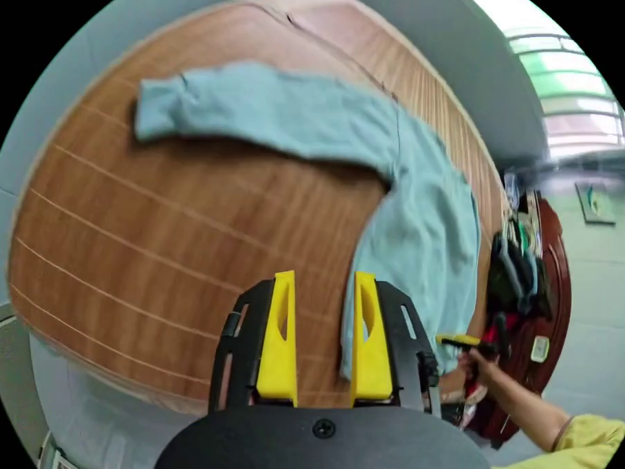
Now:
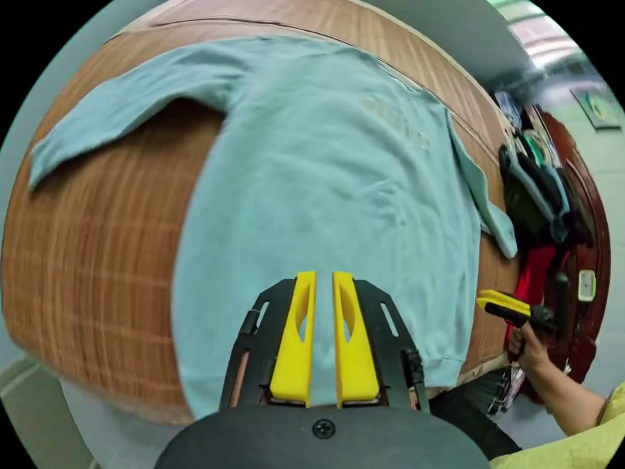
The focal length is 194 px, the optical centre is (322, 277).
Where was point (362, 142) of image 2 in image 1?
[428, 241]
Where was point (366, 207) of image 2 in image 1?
[421, 285]
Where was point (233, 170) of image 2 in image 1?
[375, 249]
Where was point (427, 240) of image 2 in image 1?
[441, 306]
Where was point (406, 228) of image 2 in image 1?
[434, 299]
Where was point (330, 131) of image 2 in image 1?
[417, 230]
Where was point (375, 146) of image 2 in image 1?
[433, 244]
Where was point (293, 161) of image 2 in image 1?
[399, 249]
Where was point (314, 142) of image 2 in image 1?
[409, 238]
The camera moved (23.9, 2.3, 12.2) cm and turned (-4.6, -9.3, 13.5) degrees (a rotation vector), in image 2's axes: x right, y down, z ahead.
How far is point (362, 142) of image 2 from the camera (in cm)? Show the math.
In image 1: (428, 241)
Lens distortion: too large to triangulate
Depth by eye ~ 26.5 cm
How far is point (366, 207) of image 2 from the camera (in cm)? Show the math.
In image 1: (421, 285)
Lens distortion: too large to triangulate
Depth by eye ~ 26.9 cm
